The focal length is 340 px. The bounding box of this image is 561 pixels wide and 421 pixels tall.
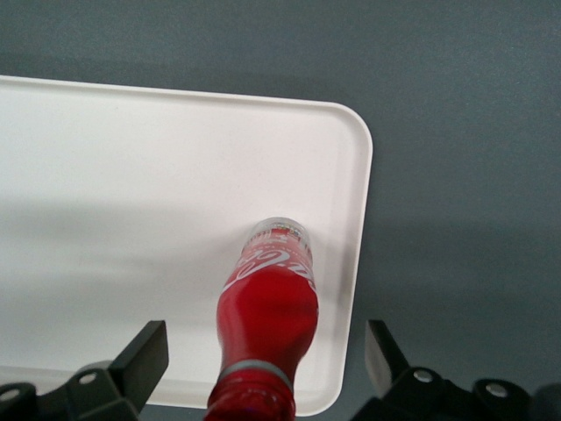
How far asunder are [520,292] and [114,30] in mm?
390

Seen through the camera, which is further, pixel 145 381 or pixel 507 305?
pixel 507 305

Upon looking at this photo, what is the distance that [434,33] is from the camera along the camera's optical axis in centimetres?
24.9

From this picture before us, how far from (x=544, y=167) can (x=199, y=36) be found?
0.289 metres

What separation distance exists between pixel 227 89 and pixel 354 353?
24.9cm

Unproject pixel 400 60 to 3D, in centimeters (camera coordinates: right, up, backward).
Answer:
(8.7, 11.4, -25.3)

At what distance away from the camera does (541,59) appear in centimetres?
25.3

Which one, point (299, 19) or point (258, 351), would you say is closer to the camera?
point (258, 351)

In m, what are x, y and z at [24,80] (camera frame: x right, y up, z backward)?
(-0.193, 0.097, -0.249)

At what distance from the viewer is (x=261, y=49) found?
251 mm

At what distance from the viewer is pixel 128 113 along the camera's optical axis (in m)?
0.257

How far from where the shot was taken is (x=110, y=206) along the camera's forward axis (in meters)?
0.271

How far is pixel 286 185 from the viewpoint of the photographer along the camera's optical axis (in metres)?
0.269

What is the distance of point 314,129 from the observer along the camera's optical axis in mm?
260

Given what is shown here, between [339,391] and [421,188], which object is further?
[339,391]

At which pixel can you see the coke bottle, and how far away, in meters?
(268, 329), 0.132 meters

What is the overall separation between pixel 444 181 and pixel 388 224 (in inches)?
2.19

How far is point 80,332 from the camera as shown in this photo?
0.293 m

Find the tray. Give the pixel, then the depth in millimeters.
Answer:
(105, 175), 266 millimeters
